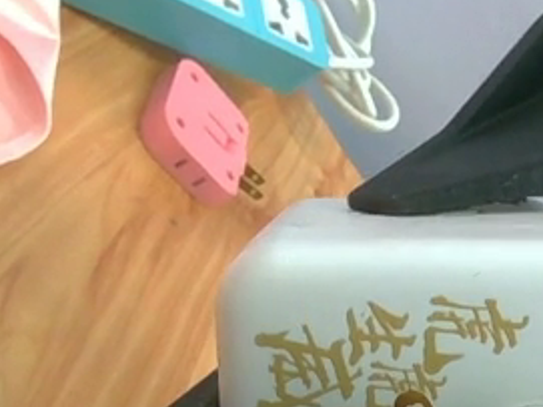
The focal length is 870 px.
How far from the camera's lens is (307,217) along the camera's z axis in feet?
0.44

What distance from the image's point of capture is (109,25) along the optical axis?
435mm

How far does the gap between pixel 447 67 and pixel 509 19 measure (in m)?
0.06

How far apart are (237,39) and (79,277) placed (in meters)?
0.17

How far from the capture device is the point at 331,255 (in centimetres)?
11.4

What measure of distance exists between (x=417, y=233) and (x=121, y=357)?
237mm

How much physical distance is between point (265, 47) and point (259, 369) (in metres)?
0.36

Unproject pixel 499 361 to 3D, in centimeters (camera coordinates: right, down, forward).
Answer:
(3.0, 2.1, 11.0)

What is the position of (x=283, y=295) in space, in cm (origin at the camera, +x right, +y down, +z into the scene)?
(0.2, 1.2, 11.4)

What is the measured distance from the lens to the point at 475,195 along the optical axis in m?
0.13

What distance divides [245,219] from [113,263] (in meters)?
0.12

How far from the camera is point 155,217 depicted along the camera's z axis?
396 millimetres

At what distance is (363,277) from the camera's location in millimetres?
113

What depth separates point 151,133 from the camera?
41.2 cm

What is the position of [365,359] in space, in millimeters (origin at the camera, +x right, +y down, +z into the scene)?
(12, 21, 112)

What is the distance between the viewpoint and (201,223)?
425mm

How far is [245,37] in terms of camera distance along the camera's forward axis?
1.470 feet
